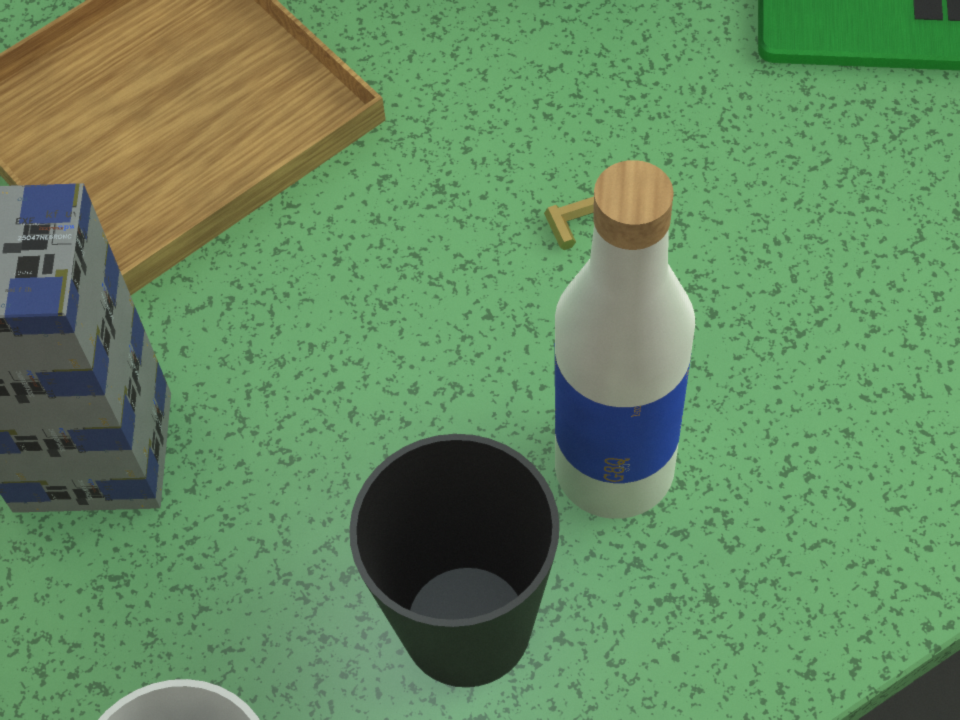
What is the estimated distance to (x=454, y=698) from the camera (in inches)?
30.14

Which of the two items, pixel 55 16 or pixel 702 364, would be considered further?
pixel 55 16

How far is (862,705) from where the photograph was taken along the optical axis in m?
0.760

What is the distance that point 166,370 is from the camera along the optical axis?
2.824ft

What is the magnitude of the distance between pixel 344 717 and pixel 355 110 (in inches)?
13.98

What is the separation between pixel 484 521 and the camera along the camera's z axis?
756mm

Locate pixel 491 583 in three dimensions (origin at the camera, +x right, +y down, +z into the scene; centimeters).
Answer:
(0.6, 10.7, 78.9)

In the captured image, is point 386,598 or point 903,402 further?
point 903,402

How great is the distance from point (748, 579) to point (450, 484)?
0.161 metres

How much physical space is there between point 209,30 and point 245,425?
267 millimetres

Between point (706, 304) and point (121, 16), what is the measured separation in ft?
1.293

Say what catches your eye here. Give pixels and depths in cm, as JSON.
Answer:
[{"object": "cup", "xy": [457, 553], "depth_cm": 78.2}]

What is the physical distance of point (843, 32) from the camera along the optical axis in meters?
0.942

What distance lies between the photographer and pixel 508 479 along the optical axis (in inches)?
28.24

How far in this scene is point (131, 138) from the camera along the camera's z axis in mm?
935

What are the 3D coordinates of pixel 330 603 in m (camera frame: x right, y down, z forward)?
(-0.072, 0.117, 0.792)

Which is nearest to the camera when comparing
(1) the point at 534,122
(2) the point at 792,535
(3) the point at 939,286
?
(2) the point at 792,535

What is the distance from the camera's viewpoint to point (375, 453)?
831 mm
